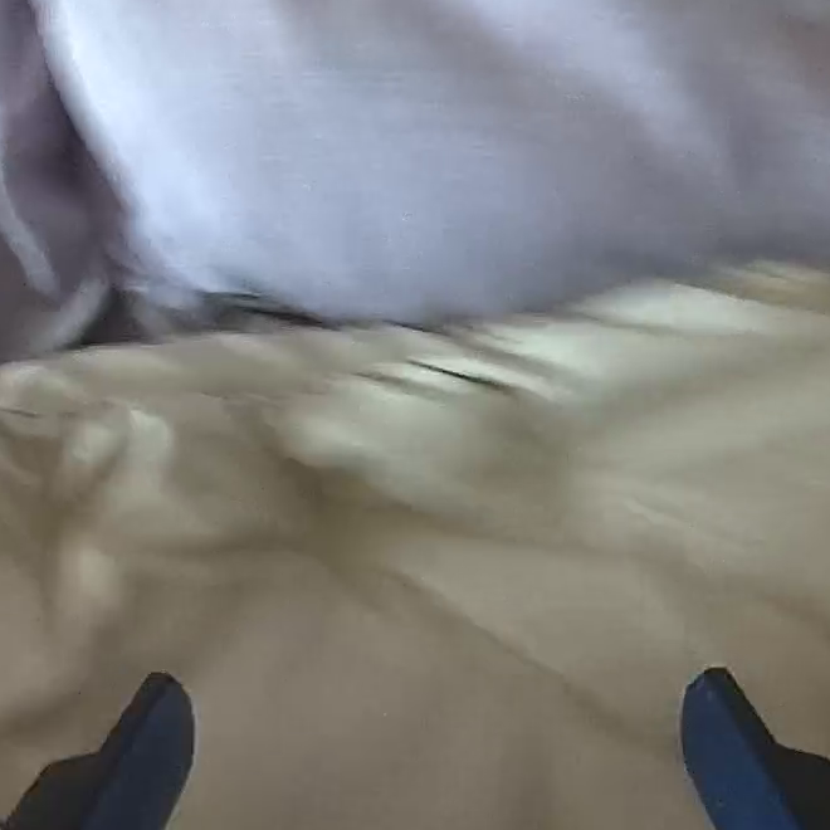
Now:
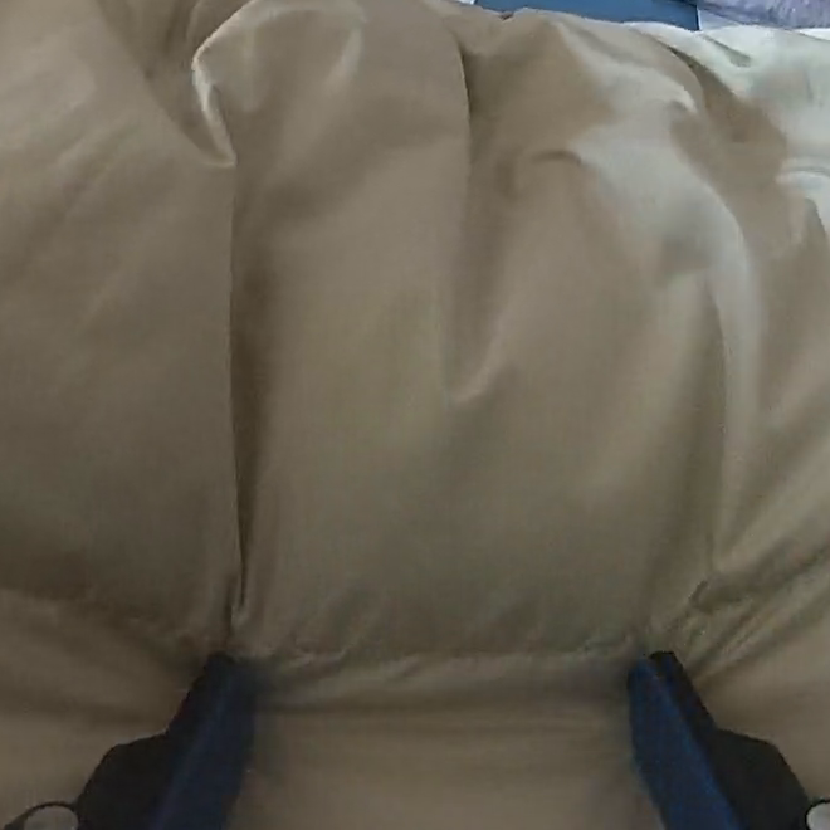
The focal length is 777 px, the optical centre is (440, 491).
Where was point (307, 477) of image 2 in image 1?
out of view
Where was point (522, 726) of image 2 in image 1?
out of view
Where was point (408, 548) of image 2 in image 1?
out of view
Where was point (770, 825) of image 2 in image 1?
on the gripper
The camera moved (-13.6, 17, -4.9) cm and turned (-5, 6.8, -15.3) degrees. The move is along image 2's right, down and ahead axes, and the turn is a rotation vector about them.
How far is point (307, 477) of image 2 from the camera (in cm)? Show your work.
Match in image 1: out of view, so can't triangulate
Depth by eye ≈ 10.3 cm
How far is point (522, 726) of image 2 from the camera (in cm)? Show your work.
Match in image 1: out of view, so can't triangulate
Depth by eye ≈ 11.0 cm
